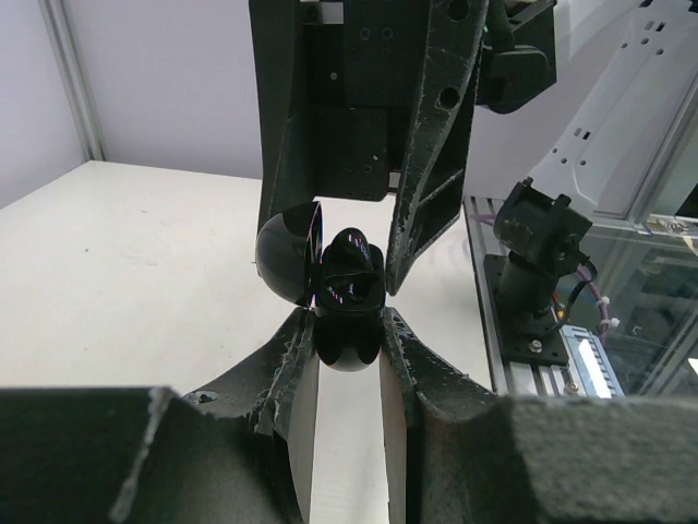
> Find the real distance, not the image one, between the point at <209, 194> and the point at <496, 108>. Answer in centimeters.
54.1 centimeters
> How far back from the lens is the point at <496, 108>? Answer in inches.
11.6 inches
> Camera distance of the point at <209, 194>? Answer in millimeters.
718 millimeters
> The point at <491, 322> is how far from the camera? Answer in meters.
0.498 meters
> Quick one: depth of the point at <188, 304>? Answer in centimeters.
48.9 centimeters
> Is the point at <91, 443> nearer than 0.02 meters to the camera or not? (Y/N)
N
